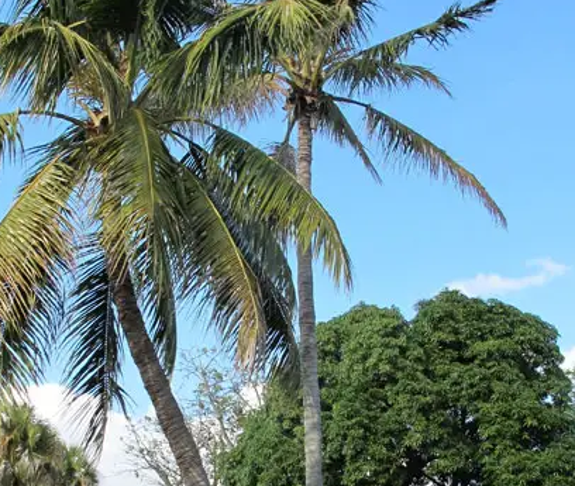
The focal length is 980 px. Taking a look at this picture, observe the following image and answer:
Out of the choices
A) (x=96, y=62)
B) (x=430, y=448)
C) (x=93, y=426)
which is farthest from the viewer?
(x=430, y=448)

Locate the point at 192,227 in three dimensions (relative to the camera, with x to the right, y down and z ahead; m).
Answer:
(-0.88, -0.14, 9.06)

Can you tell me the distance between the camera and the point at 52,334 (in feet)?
30.4

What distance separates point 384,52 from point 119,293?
685cm

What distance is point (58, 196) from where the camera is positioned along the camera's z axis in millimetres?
8608

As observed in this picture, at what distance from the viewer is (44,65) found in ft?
28.3

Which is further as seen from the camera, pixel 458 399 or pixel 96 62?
pixel 458 399

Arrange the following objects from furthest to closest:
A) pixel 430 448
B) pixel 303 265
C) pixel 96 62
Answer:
pixel 430 448, pixel 303 265, pixel 96 62

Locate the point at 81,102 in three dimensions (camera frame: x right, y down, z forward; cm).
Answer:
(-196, -134, 923)

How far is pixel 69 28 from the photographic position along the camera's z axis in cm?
880

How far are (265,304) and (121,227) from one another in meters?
2.42

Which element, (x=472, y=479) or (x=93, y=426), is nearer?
(x=93, y=426)

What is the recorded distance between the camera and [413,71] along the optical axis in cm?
1465

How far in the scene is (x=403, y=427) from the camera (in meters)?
20.1

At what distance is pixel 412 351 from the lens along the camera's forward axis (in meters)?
21.0

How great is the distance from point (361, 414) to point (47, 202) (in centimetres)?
1263

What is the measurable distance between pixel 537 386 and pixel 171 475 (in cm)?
1498

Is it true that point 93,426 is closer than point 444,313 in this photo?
Yes

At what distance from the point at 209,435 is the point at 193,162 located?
22.1 metres

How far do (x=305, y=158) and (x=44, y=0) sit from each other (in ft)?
17.8

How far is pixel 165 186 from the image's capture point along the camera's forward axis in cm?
849

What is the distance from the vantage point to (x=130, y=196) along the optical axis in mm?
8185

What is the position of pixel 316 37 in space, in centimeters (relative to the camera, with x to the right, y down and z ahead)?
(35, -252, 1197)
